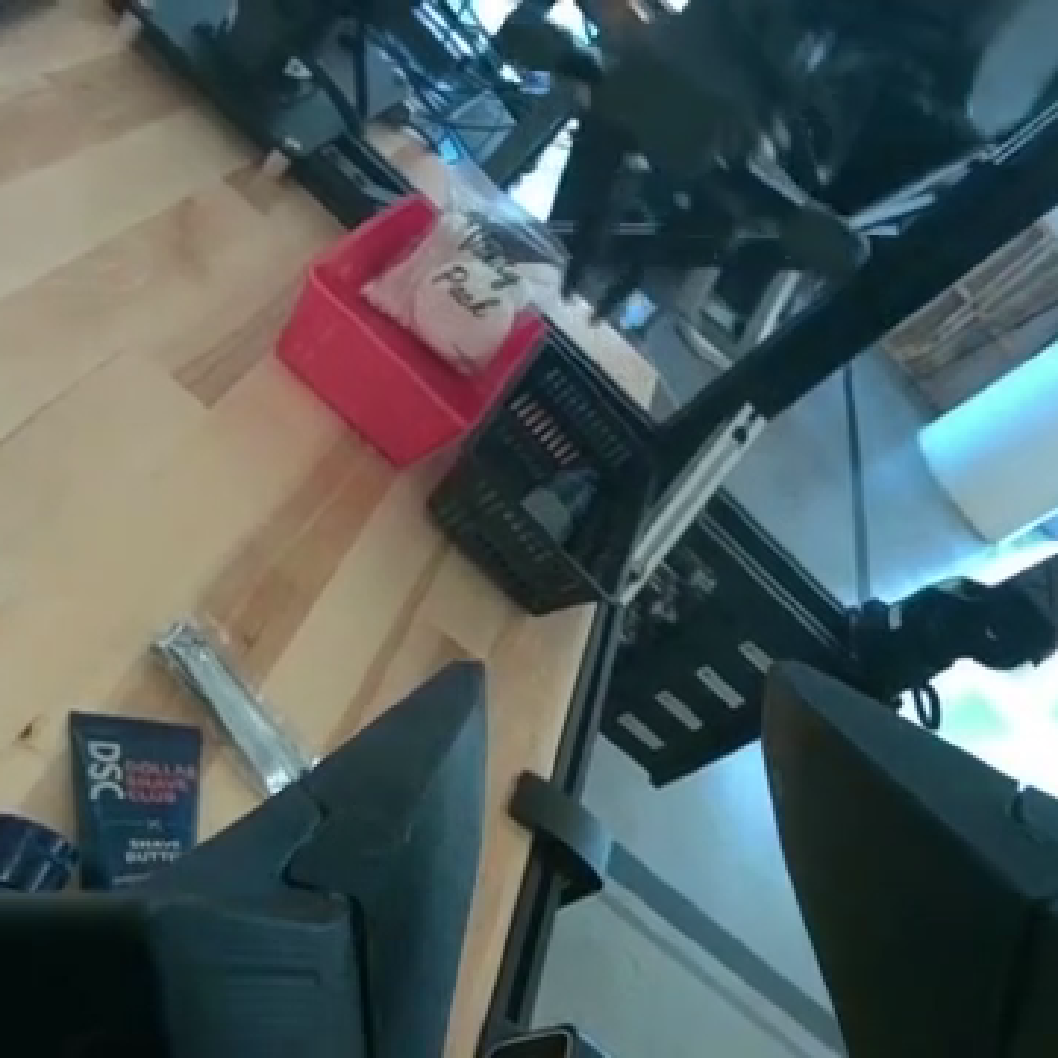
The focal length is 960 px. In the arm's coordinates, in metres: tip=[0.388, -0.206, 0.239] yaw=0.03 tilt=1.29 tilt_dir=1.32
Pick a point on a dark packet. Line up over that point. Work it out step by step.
Dark packet: at (133, 753)
Where the gripper would land: below the picture
Offset right in the picture ≈ 0.011 m
Offset up in the picture ≈ 0.118 m
Picture right, in the arm's axes = (cos(yaw), sin(yaw)) = (cos(0.03), sin(0.03)) = (1.000, 0.030)
Picture up, in the arm's axes = (-sin(yaw), cos(yaw)) = (-0.030, 1.000)
Move = offset right × picture right + offset up × picture up = 0.011 × (1.000, 0.030) + 0.118 × (-0.030, 1.000) = (0.007, 0.118) m
Target = tip + move = (0.388, -0.206) + (0.007, 0.118) = (0.395, -0.088) m
Length of the move = √(0.007² + 0.118²) = 0.118 m
Lined up before moving (within 0.02 m)? 0.118 ≥ 0.02, so no
